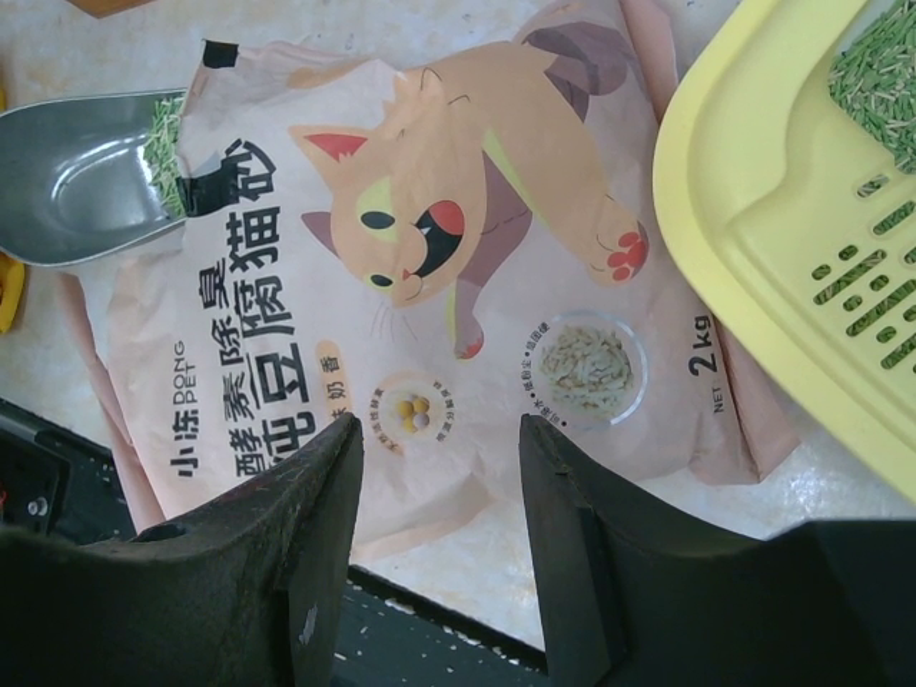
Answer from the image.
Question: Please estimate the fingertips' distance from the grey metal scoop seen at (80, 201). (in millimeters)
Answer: 247

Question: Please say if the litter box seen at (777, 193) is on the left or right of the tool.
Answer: right

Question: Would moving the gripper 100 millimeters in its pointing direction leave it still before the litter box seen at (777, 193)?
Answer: no

